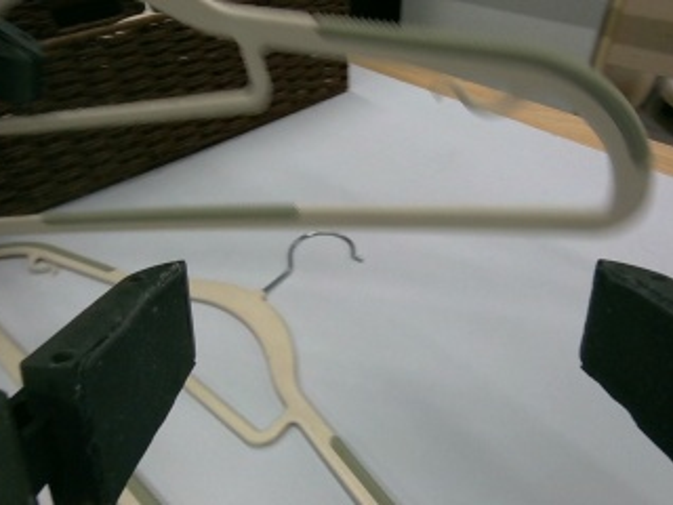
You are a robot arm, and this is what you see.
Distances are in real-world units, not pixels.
- Tell me the distance between the spot at 631,352 and the spot at 137,156. No need to be exact.
- 412 mm
- What's the additional depth of the spot at 608,43 compared with the spot at 47,362? No need to be exact.
- 1225 mm
- How far into the scene is the spot at 234,91, counting from the camera? No need to be exact.
- 435 mm
- how far away is the spot at 22,264 from the camera in this shot
No need to be exact.
- 339 mm
- how far is the spot at 608,43 from the spot at 22,264 in real life
No need to be exact.
- 1514 mm
- Let me know the depth of the spot at 139,240. No need to be exact.
- 351 mm
- Could you check which is nearer to the camera, the spot at 631,352 or the spot at 137,156?
- the spot at 631,352
- Using depth, how far is the spot at 139,240 from the spot at 47,362? No need to be exact.
- 312 mm
